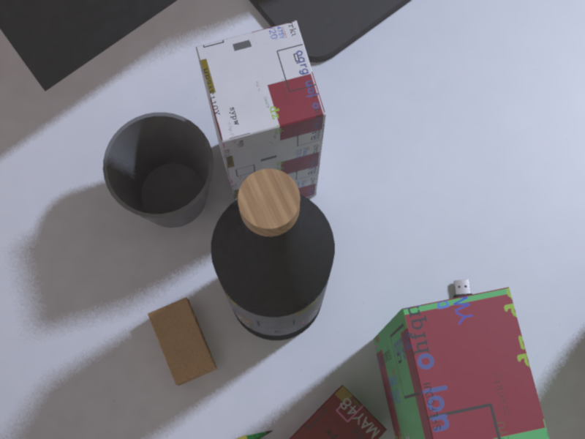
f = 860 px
<question>Using depth, how far is the surface at (318, 66) from the cup at pixel (159, 168)?
1) 0.17 m
2) 0.25 m</question>
<answer>1) 0.17 m</answer>
<question>How far apart are the box at pixel (182, 341) and the bottle at pixel (273, 256) in real space, point to point?
1) 0.14 m
2) 0.62 m
3) 0.38 m
4) 0.23 m</question>
<answer>4) 0.23 m</answer>
<question>Need the closer of the box at pixel (182, 341) and the bottle at pixel (273, 256) to the camera.
1) the box
2) the bottle</question>
<answer>2) the bottle</answer>
<question>the depth at the cup at pixel (159, 168)?
1) 0.73 m
2) 0.34 m</question>
<answer>1) 0.73 m</answer>
<question>The surface at (414, 412) to the surface at (488, 353), how far?
1) 0.07 m
2) 0.05 m
3) 0.10 m
4) 0.03 m</question>
<answer>1) 0.07 m</answer>
<question>What's the z-distance of the surface at (425, 407) from the camera?
1) 1.12 m
2) 0.23 m
3) 0.51 m</question>
<answer>3) 0.51 m</answer>
